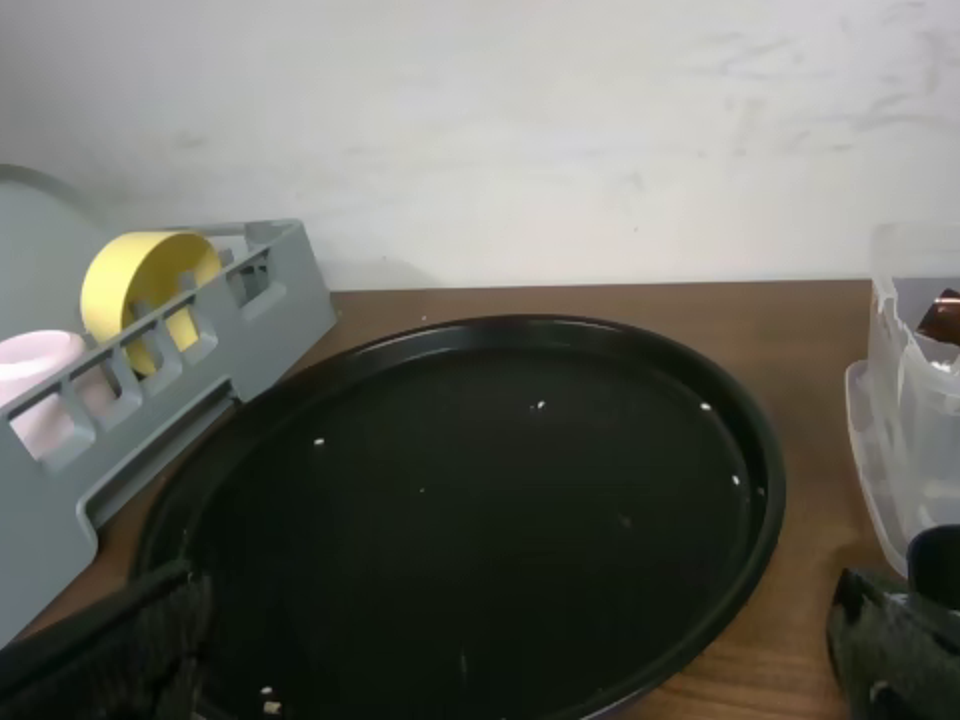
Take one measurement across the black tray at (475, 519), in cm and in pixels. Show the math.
True size ≈ 34.0 cm
Opposite edges: (151, 518), (781, 518)
Apparent size = 781 − 151 = 630 px
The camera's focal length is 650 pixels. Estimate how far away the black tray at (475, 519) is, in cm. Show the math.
Distance = focal length × true size ÷ apparent size = 650 × 34.0 ÷ 630 = 35.1 cm
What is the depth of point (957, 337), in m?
0.37
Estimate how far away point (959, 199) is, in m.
0.53
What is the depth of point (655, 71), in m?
0.53
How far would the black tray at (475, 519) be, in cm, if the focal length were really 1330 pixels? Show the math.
Distance = focal length × true size ÷ apparent size = 1330 × 34.0 ÷ 630 = 71.8 cm
